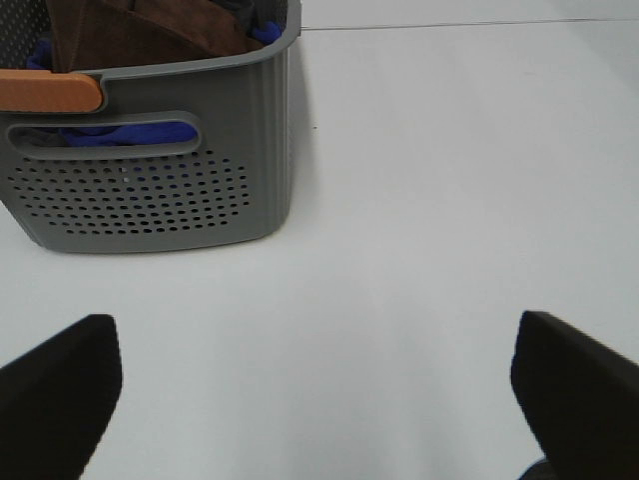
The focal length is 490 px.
[request] Distance and direction, both horizontal and vertical, from the gripper's aim to the flat orange bar? Measure in inches. No need to be exact.
[reply] left by 6, then up by 2
[request] With depth held fixed, what translation aligns the gripper with the dark reddish-brown terry cloth towel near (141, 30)? Measure in inches. No need to be exact.
[reply] left by 6, then up by 3
[request] Operator check: the grey perforated plastic basket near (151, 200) left or right of TCP?
[reply] left
[request] How far is the flat orange bar beyond where the jaws currently end, along the gripper axis? Measure in inches. No need to be exact.
[reply] 8
[request] If we only count the gripper's forward direction, how far is the dark reddish-brown terry cloth towel from the fingertips? Measure in inches. No need to be exact.
[reply] 14
